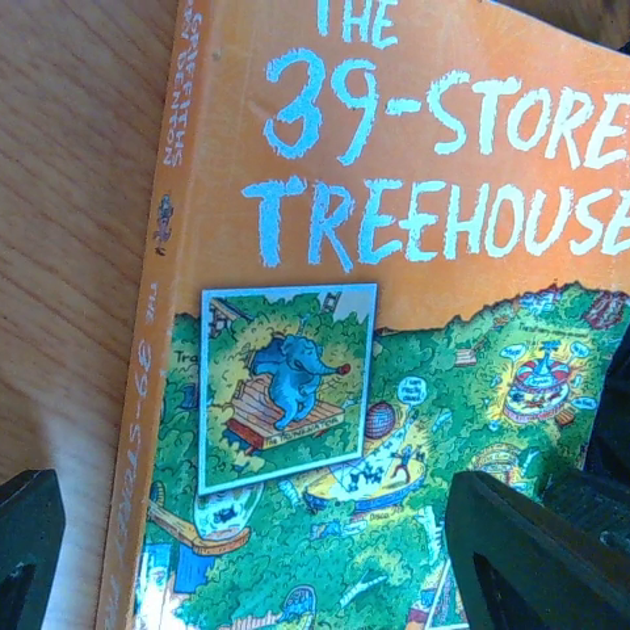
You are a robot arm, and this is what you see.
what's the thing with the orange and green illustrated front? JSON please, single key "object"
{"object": "book"}
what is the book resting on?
The book is lying on a wood-grain surface.
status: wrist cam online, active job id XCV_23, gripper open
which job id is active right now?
XCV_23
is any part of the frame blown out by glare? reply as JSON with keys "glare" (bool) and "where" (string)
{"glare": true, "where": "lower left of the cover"}
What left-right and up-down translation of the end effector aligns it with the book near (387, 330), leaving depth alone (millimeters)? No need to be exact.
Move 27 mm right and 24 mm up.
